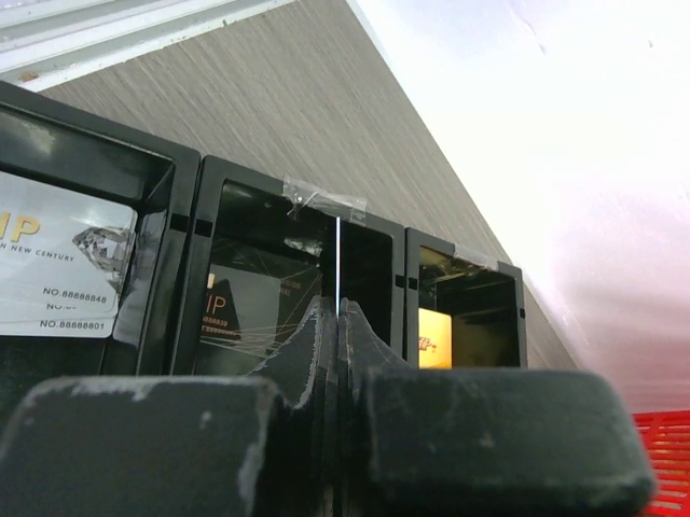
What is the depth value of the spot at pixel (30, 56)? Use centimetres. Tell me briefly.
Roughly 22.1 cm from the viewpoint.
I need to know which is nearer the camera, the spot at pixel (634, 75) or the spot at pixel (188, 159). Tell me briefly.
The spot at pixel (188, 159) is closest.
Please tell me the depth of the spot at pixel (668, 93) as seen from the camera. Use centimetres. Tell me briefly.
The spot at pixel (668, 93) sits about 32.0 cm away.
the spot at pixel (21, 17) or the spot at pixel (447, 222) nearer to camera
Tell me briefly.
The spot at pixel (21, 17), by the look of it.
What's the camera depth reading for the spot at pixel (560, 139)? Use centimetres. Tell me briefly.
38.2 cm from the camera.
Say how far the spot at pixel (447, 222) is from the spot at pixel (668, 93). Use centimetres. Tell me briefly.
Best guess: 19.4 cm.
